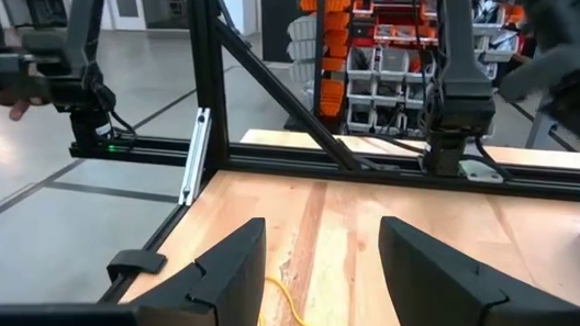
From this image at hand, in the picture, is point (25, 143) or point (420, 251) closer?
point (420, 251)

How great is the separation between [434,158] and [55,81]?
59.4cm

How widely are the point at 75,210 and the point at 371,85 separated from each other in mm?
1815

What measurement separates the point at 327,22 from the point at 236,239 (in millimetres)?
2462

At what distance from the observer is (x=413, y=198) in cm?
52.4

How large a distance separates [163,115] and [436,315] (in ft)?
11.095

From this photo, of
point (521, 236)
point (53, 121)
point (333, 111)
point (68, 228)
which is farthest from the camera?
point (53, 121)

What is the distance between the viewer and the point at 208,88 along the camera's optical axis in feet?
1.751

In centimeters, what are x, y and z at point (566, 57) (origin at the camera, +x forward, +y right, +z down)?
(25.1, 19.4, -7.4)

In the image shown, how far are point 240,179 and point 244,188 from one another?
0.026 metres

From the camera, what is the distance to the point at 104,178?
7.395 feet

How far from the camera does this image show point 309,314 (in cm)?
33.7

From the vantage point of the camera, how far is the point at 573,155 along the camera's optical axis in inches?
25.01

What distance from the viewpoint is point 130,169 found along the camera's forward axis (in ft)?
7.759

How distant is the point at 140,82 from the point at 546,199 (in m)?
4.105

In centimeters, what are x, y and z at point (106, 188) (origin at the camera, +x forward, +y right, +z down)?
(214.2, -111.9, 15.4)

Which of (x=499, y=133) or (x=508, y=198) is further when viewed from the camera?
(x=499, y=133)

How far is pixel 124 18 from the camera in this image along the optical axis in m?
5.682

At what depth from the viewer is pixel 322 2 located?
226.6cm

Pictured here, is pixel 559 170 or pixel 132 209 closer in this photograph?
pixel 559 170

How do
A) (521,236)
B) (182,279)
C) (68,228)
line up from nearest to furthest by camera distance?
(182,279) → (521,236) → (68,228)

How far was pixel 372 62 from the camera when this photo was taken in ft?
6.758

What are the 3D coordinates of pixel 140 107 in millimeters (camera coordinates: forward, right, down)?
(3278, -1387, -517)
